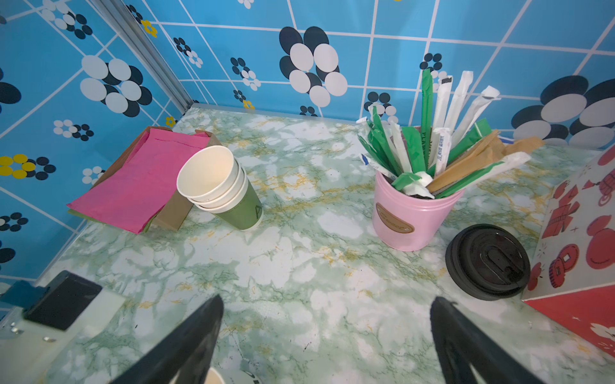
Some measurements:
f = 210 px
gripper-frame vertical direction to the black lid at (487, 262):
Down.
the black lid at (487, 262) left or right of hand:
Right.
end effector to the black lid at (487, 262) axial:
6 inches.
